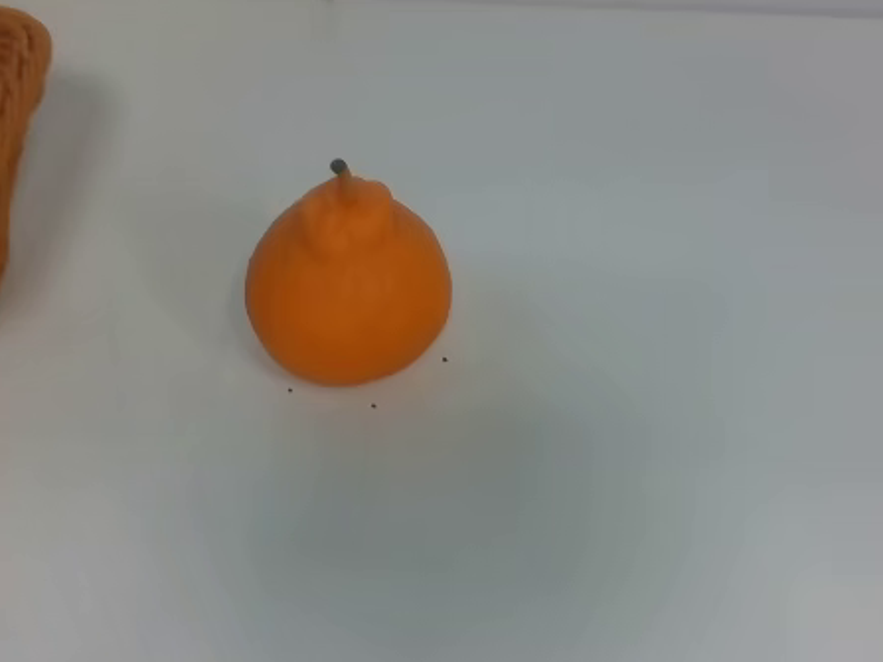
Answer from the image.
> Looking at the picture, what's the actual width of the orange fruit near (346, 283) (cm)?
8.0
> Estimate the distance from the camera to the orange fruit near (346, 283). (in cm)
44.8
